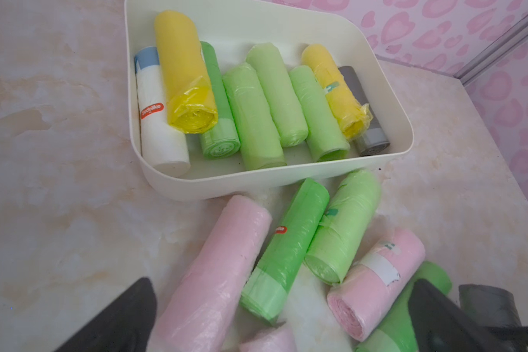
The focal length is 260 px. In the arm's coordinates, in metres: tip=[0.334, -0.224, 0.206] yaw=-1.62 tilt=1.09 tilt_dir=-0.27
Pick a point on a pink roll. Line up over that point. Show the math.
Pink roll: at (216, 284)
Spot straight below the gripper: (211, 311)
Gap right in the picture ≈ 0.002 m
Gap up in the picture ≈ 0.019 m
Picture right, in the arm's axes = (cos(yaw), sin(yaw)) = (cos(-1.62), sin(-1.62)) = (-0.049, -0.999)
Picture up, in the arm's axes = (-sin(yaw), cos(yaw)) = (0.999, -0.049)
Move = gap right · picture right + gap up · picture up = 0.002 · (-0.049, -0.999) + 0.019 · (0.999, -0.049) = (0.019, -0.003) m
Goal = tip + move = (0.334, -0.224) + (0.019, -0.003) = (0.353, -0.227) m
Length of the move = √(0.019² + (-0.003)²) = 0.019 m
Lined up to begin with (within 0.02 m)? 0.019 < 0.02, so yes
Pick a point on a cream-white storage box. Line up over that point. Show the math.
Cream-white storage box: at (239, 187)
Spot straight below the gripper: (211, 311)
Gap right in the picture ≈ 0.015 m
Gap up in the picture ≈ 0.107 m
Picture right, in the arm's axes = (cos(yaw), sin(yaw)) = (cos(-1.62), sin(-1.62)) = (-0.049, -0.999)
Picture up, in the arm's axes = (-sin(yaw), cos(yaw)) = (0.999, -0.049)
Move = gap right · picture right + gap up · picture up = 0.015 · (-0.049, -0.999) + 0.107 · (0.999, -0.049) = (0.106, -0.020) m
Goal = tip + move = (0.334, -0.224) + (0.106, -0.020) = (0.440, -0.244) m
Length of the move = √(0.106² + (-0.020)²) = 0.108 m
Lined up to begin with (within 0.02 m)? 0.108 ≥ 0.02, so no
